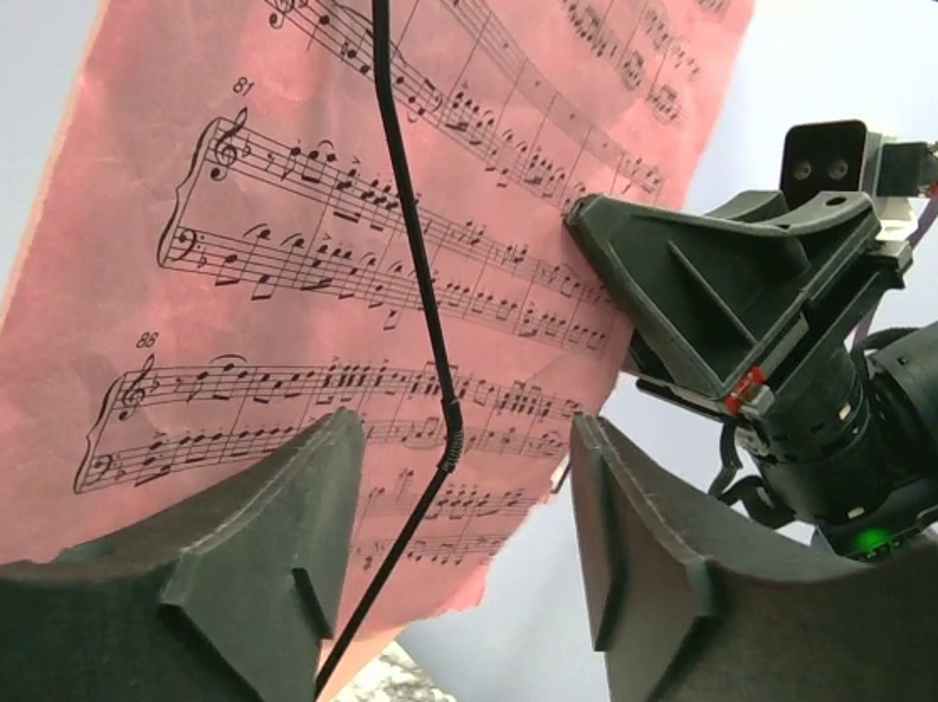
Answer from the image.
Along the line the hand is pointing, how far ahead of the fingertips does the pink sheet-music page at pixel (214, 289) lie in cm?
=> 1.4 cm
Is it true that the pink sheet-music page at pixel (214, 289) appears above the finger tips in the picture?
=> yes
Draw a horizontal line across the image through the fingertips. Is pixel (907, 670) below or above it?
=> below
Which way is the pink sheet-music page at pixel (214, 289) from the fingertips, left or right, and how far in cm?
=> left: 5.1 cm
